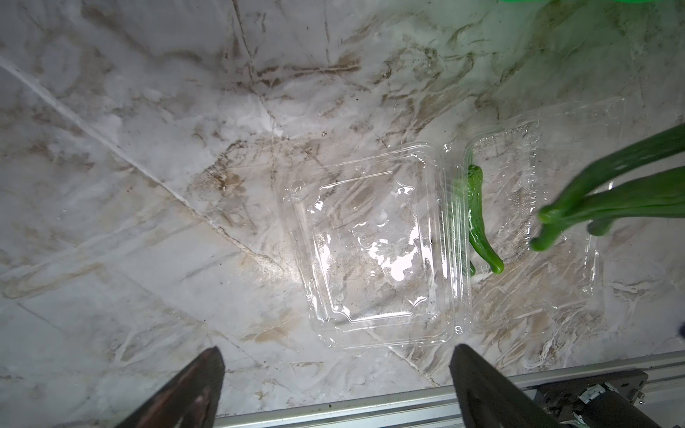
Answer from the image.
Input: Set the gripper width for the container at pixel 374,219: how wide is it, in centimetres?
Output: 17.5 cm.
